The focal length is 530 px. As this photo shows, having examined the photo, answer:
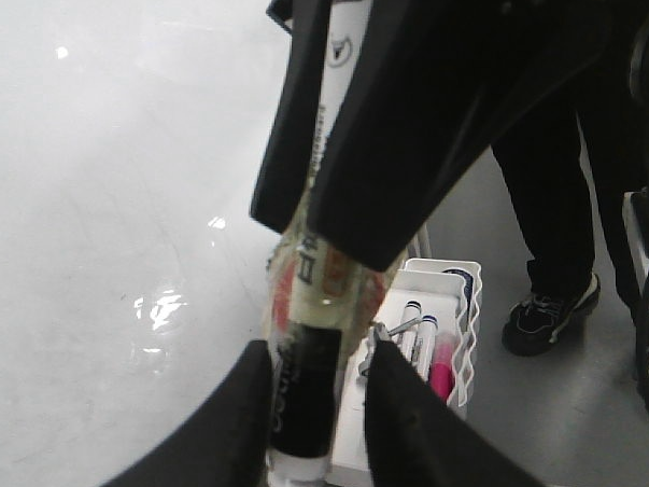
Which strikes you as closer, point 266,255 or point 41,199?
point 41,199

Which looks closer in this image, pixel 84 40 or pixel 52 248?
pixel 52 248

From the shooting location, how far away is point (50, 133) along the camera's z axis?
222mm

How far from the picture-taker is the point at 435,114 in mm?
107

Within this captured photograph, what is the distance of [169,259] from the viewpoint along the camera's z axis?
227 millimetres

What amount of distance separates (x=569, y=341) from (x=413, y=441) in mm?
1398

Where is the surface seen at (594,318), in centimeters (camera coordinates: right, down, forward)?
(68.4, 18.9, 136.9)

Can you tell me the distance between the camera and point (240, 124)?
30.9 centimetres

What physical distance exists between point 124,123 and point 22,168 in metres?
0.06

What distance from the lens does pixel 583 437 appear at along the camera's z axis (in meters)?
1.12

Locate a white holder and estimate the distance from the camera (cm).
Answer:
(453,314), 48.8 cm

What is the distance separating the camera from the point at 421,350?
444 mm

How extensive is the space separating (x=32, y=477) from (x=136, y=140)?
0.15 metres

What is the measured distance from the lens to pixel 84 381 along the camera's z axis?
0.590 ft

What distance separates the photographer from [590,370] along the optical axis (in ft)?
4.11

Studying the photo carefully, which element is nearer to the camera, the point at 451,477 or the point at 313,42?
the point at 451,477

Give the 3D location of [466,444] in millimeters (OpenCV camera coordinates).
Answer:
(20, 28, 77)

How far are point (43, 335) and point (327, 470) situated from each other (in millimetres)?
111
